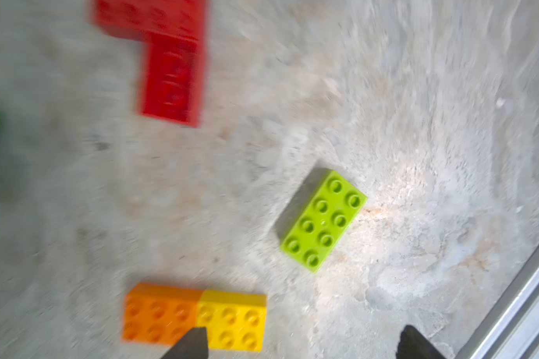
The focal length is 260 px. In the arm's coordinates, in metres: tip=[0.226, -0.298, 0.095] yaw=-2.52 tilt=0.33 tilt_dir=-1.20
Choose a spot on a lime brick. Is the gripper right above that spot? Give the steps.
Lime brick: at (321, 220)
Going straight down, the gripper lands at: (291, 239)
Gap right in the image ~ 0.022 m
Gap up in the image ~ 0.013 m
Image right, in the arm's axes = (cos(yaw), sin(yaw)) = (cos(-2.52), sin(-2.52)) = (-0.813, -0.582)
Image up, in the arm's axes = (-sin(yaw), cos(yaw)) = (0.582, -0.813)
Move = gap right * image right + gap up * image up = 0.022 * (-0.813, -0.582) + 0.013 * (0.582, -0.813) = (-0.010, -0.023) m
Target = tip + move = (0.226, -0.298) + (-0.010, -0.023) = (0.216, -0.321) m
Distance to move = sqrt((-0.010)**2 + (-0.023)**2) = 0.025 m
Lined up (within 0.02 m)? 0.025 >= 0.02, so no
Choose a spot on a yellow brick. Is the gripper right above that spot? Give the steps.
Yellow brick: at (231, 320)
Going straight down, the gripper lands at: (291, 239)
Gap right in the image ~ -0.043 m
Gap up in the image ~ -0.049 m
Image right, in the arm's axes = (cos(yaw), sin(yaw)) = (cos(-2.52), sin(-2.52)) = (-0.813, -0.582)
Image up, in the arm's axes = (-sin(yaw), cos(yaw)) = (0.582, -0.813)
Move = gap right * image right + gap up * image up = -0.043 * (-0.813, -0.582) + (-0.049) * (0.582, -0.813) = (0.006, 0.065) m
Target = tip + move = (0.226, -0.298) + (0.006, 0.065) = (0.232, -0.233) m
Distance to move = sqrt(0.006**2 + 0.065**2) = 0.065 m
Lined up (within 0.02 m)? 0.065 >= 0.02, so no
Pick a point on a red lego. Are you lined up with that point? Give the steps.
Red lego: at (165, 23)
Going straight down, the gripper lands at: (291, 239)
Gap right in the image ~ -0.074 m
Gap up in the image ~ 0.130 m
Image right, in the arm's axes = (cos(yaw), sin(yaw)) = (cos(-2.52), sin(-2.52)) = (-0.813, -0.582)
Image up, in the arm's axes = (-sin(yaw), cos(yaw)) = (0.582, -0.813)
Move = gap right * image right + gap up * image up = -0.074 * (-0.813, -0.582) + 0.130 * (0.582, -0.813) = (0.136, -0.063) m
Target = tip + move = (0.226, -0.298) + (0.136, -0.063) = (0.362, -0.361) m
Distance to move = sqrt(0.136**2 + (-0.063)**2) = 0.150 m
Lined up (within 0.02 m)? 0.150 >= 0.02, so no
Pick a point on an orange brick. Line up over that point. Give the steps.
Orange brick: at (159, 315)
Going straight down, the gripper lands at: (291, 239)
Gap right in the image ~ -0.090 m
Gap up in the image ~ -0.041 m
Image right, in the arm's axes = (cos(yaw), sin(yaw)) = (cos(-2.52), sin(-2.52)) = (-0.813, -0.582)
Image up, in the arm's axes = (-sin(yaw), cos(yaw)) = (0.582, -0.813)
Move = gap right * image right + gap up * image up = -0.090 * (-0.813, -0.582) + (-0.041) * (0.582, -0.813) = (0.049, 0.086) m
Target = tip + move = (0.226, -0.298) + (0.049, 0.086) = (0.275, -0.212) m
Distance to move = sqrt(0.049**2 + 0.086**2) = 0.099 m
Lined up before moving (within 0.02 m)? 0.099 >= 0.02, so no
